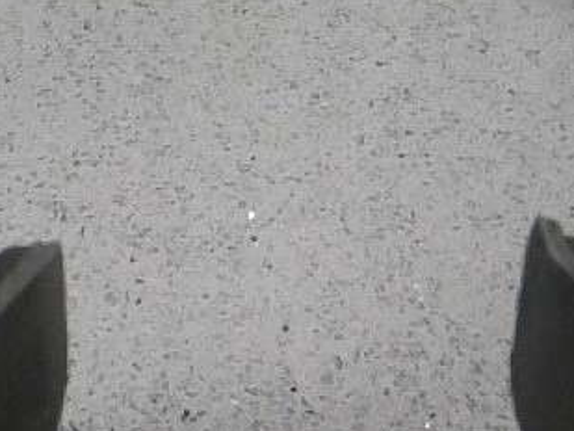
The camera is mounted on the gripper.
How far is point x=227, y=238 from me, looking through this camera in mm? Just the number.
315
From where this photo was taken, how far away is point x=311, y=251 in mm? Just the number.
316
Not the pixel distance, the real one: how far is point x=123, y=261 from point x=227, y=238 in mm? Just the number.
35
